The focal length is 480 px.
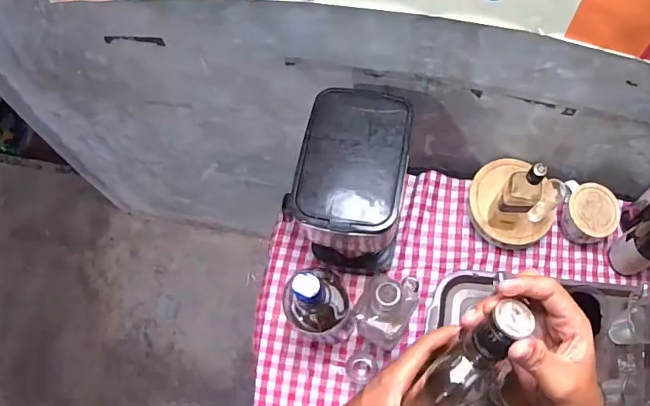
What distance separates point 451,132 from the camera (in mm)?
763

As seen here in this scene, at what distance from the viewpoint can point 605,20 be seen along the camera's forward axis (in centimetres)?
45.7

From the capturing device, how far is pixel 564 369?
28.7 centimetres

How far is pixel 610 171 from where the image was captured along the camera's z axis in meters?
0.752

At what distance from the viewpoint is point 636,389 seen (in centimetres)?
65.1

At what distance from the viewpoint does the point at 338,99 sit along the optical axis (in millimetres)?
623

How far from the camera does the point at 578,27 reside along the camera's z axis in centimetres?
48.2

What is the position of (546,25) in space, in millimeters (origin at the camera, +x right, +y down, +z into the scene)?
(255, -217, 497)

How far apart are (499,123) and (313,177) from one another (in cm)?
33.1

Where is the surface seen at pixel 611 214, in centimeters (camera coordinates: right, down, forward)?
(48.7, 1.9, 71.1)

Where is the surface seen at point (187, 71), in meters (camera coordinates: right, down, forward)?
(-0.242, -0.220, 0.770)

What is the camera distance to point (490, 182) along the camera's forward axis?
785 millimetres

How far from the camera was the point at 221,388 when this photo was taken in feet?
4.381
